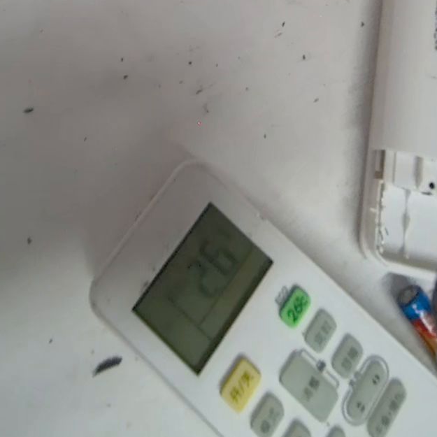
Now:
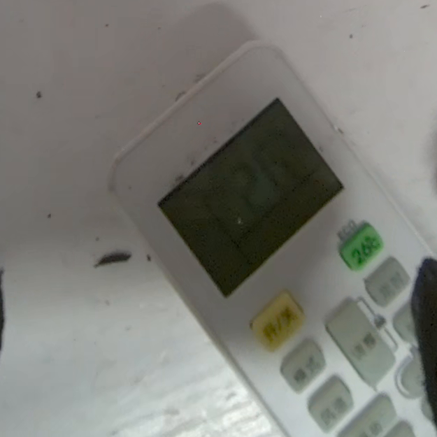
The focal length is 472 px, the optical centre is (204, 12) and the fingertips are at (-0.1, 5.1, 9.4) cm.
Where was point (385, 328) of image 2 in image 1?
[326, 370]
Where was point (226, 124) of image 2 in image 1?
[175, 232]
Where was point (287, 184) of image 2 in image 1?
[230, 269]
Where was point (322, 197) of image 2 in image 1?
[259, 273]
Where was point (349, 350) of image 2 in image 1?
[300, 396]
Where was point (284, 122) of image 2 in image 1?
[219, 220]
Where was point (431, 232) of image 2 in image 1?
[356, 281]
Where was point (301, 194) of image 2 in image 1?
[241, 274]
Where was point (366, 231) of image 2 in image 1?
[296, 292]
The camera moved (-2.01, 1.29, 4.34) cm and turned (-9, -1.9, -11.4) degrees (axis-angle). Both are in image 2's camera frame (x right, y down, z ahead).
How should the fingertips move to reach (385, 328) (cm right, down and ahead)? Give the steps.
Match in image 1: (326, 370)
Lens distortion: small
Corrected for the turn = (326, 370) rotated by (9, 1.9, 11.4) degrees = (270, 283)
Disparity in x = 270 - 385 = -115 px
Pixels from centre = 270 - 204 = 66 px
Depth = (focal length × move right - pixels from centre × move ahead) / disparity = (472 × (-2.01) - 66 × 4.34) / (-115) = (-948.72 - 286.44) / (-115) = -1235.16 / (-115) = 10.7 cm
Right of the camera ≈ 4.2 cm
Down from the camera ≈ 6.7 cm
From the fingertips = (right, down, depth) - fingertips = (4.2, 6.7, 10.7) - (-0.1, 5.1, 9.4) = (4.3, 1.6, 1.3) cm
If I closed now, would that point be between the fingertips? no
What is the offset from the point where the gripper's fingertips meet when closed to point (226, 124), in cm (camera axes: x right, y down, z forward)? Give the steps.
Match in image 1: (175, 232)
Lens distortion: small
Corrected for the turn = (175, 232) rotated by (9, 1.9, 11.4) degrees = (159, 139)
Disparity in x = 159 - 226 = -67 px
Pixels from centre = 159 - 204 = -45 px
Depth = (focal length × move right - pixels from centre × move ahead) / disparity = (472 × (-2.01) - (-45) × 4.34) / (-67) = (-948.72 - (-195.3)) / (-67) = -753.42 / (-67) = 11.2 cm
Right of the camera ≈ 0.5 cm
Down from the camera ≈ 2.5 cm
From the fingertips = (right, down, depth) - fingertips = (0.5, 2.5, 11.2) - (-0.1, 5.1, 9.4) = (0.6, -2.6, 1.8) cm
If I closed now, would that point be between the fingertips? no
